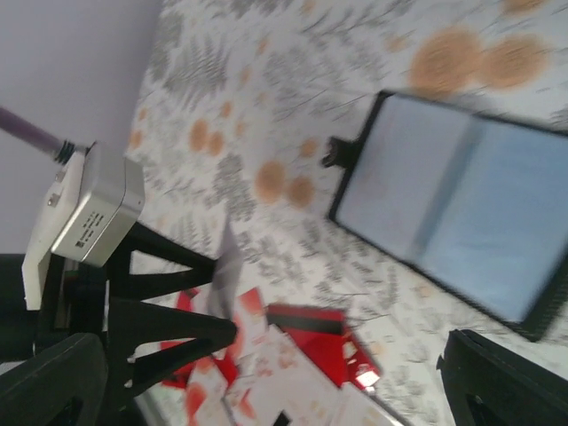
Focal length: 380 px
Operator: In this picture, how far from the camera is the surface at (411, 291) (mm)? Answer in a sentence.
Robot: Along the camera's viewing axis, the surface at (411, 291) is 253 millimeters out.
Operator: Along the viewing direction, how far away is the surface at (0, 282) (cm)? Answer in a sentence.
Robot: The surface at (0, 282) lies at roughly 17.6 centimeters from the camera.
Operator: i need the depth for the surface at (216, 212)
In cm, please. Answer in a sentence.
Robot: The distance from the camera to the surface at (216, 212) is 41.4 centimeters.
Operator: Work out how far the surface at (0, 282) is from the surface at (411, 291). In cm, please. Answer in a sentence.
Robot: The surface at (411, 291) lies at a distance from the surface at (0, 282) of about 23.4 centimeters.
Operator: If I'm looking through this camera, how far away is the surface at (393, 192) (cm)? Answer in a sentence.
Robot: Looking through the camera, the surface at (393, 192) is about 25.5 centimeters away.
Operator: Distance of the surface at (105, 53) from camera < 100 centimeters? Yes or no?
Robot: yes
